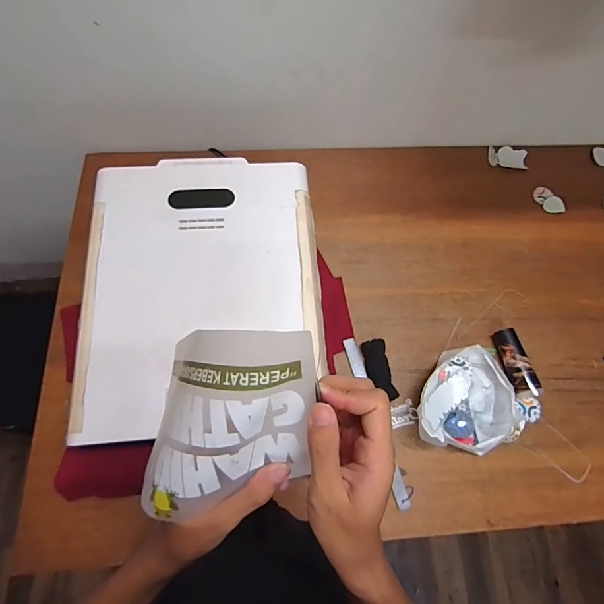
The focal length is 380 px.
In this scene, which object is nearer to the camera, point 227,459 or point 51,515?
point 227,459

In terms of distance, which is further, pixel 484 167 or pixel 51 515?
pixel 484 167

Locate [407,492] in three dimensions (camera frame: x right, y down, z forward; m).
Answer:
(0.200, 0.362, 0.712)

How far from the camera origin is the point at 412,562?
1.318 meters

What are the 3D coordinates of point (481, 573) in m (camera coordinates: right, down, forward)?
(0.650, 0.984, 1.360)

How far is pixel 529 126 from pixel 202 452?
1.223 m

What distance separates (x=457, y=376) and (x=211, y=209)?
595 millimetres

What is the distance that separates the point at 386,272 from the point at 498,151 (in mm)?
501

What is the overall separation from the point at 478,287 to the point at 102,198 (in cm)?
81.5

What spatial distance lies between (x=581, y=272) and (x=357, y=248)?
0.539 metres

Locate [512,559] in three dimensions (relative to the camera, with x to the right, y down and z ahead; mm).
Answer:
(766, 937, 1368)

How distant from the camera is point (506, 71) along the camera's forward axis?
36.34 inches

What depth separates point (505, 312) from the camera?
0.864 metres

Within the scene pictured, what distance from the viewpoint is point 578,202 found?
972 mm

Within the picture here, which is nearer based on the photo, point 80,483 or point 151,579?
point 151,579

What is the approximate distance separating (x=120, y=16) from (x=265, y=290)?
656 mm

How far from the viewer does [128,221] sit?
0.681m

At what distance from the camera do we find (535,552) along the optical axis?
1.376 metres

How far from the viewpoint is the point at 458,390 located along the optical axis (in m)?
0.760

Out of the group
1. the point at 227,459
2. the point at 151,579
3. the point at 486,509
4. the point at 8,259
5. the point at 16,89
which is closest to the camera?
the point at 227,459

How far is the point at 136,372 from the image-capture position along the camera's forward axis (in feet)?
1.987

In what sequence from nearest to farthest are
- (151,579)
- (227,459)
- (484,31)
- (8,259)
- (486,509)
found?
(227,459) → (151,579) → (486,509) → (484,31) → (8,259)

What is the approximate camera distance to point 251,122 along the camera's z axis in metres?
1.025
